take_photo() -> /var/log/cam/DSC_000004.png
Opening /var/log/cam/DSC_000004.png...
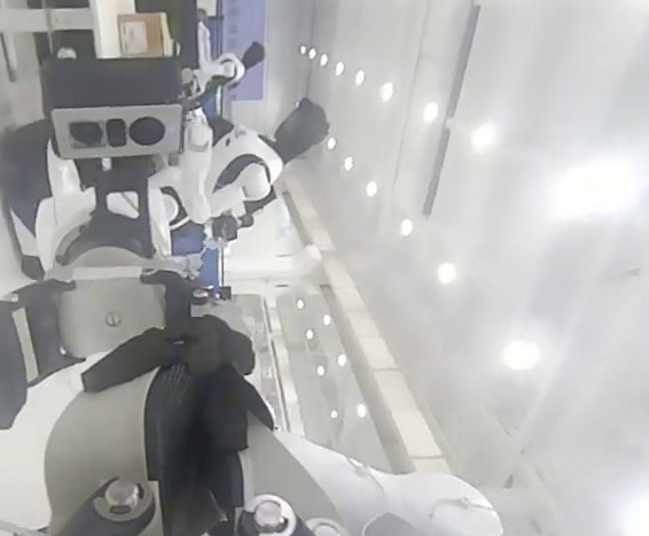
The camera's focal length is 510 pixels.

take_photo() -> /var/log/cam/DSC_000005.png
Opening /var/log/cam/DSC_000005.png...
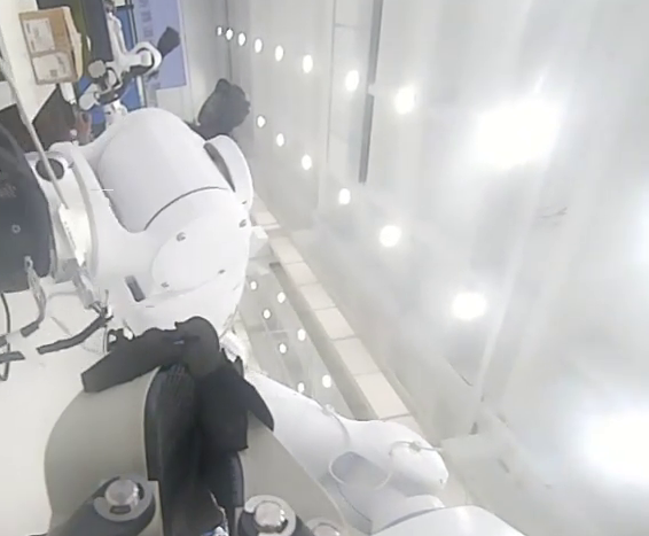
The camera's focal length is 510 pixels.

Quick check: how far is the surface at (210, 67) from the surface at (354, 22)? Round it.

1.8 m.

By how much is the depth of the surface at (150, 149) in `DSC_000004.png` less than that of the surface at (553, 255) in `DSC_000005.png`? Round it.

4.4 m.

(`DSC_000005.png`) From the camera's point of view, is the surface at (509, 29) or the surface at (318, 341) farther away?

The surface at (318, 341).

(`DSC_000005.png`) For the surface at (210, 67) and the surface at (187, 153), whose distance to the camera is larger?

The surface at (210, 67).

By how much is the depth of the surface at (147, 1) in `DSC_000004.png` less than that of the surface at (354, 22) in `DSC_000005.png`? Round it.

3.7 m.

